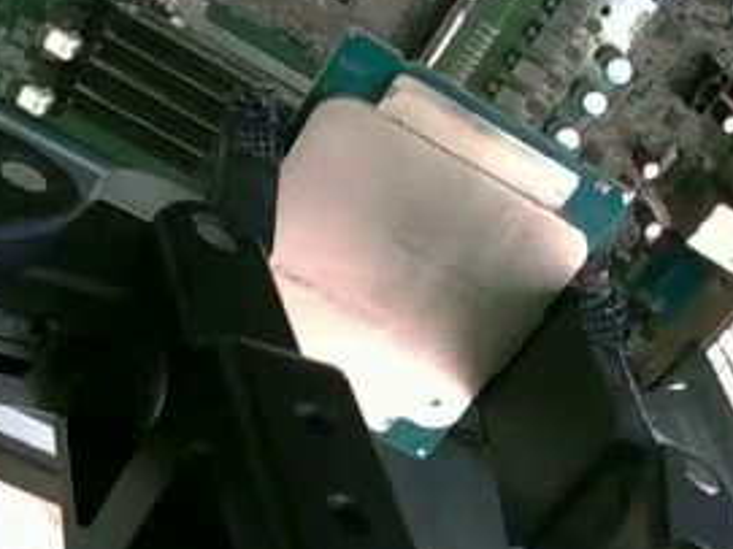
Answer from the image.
<question>Pick the farther one: point (x=244, y=28) or the cpu located at (x=415, y=260).</question>
<answer>Point (x=244, y=28).</answer>
<question>Could you estimate how far point (x=382, y=498) is from the camera? Round it.</question>
<answer>Approx. 8 cm.</answer>
<question>Is point (x=12, y=193) less than 20 cm away from where the picture was taken? Answer yes or no.</question>
<answer>Yes.</answer>
<question>distance from camera to point (x=436, y=301)? Round it.</question>
<answer>Approx. 15 cm.</answer>
<question>What distance separates point (x=377, y=547) from the camera? Round it.</question>
<answer>Approx. 8 cm.</answer>
<question>For this photo, is point (x=393, y=542) or point (x=669, y=412) closer to the camera?</question>
<answer>Point (x=393, y=542).</answer>
<question>How distant is point (x=669, y=412) from the cpu located at (x=415, y=260)? Round it.</question>
<answer>Approx. 23 cm.</answer>
